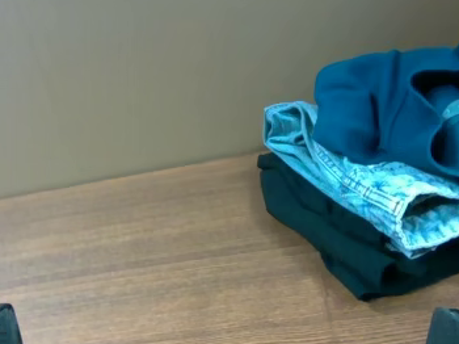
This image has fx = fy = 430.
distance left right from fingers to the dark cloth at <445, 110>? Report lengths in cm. Estimate: 17.4 centimetres to the right.
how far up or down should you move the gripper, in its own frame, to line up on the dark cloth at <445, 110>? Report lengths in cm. You'd move 3.0 centimetres down.
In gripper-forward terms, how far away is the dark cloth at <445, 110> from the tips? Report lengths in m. Still 0.271 metres.
